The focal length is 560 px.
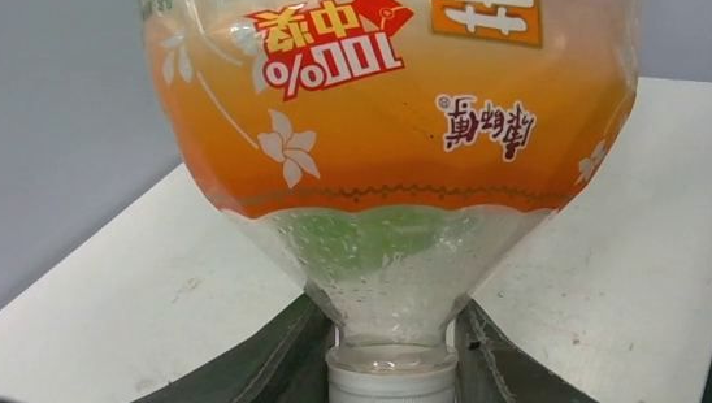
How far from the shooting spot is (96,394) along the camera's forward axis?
53.4 centimetres

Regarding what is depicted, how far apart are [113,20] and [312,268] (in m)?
0.72

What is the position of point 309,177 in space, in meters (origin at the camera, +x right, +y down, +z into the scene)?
(-0.008, -0.004, 0.098)

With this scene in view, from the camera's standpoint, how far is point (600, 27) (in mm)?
101

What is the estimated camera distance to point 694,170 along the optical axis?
55.3 centimetres

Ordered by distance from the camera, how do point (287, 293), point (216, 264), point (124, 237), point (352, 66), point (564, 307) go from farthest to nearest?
point (124, 237)
point (216, 264)
point (287, 293)
point (564, 307)
point (352, 66)

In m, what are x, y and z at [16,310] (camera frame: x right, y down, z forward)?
(-0.384, 0.124, 0.665)

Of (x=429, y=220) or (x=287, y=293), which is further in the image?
(x=287, y=293)

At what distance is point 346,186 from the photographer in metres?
0.10

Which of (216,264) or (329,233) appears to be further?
(216,264)

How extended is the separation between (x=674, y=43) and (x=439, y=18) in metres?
0.76

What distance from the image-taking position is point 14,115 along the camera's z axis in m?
0.67

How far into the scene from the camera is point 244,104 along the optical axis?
0.313ft

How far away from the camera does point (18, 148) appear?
67.5cm

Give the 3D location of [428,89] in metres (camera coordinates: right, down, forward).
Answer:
(0.012, -0.018, 0.093)

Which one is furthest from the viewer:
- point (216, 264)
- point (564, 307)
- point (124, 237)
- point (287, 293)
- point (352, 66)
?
point (124, 237)

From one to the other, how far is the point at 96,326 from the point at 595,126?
612 millimetres

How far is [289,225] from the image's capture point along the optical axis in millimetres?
106

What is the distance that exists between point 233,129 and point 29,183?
2.261 ft

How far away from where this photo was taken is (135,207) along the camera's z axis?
0.77 m

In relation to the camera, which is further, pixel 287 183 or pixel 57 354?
pixel 57 354

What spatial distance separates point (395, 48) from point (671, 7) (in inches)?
29.52

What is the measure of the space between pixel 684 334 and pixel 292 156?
0.43m
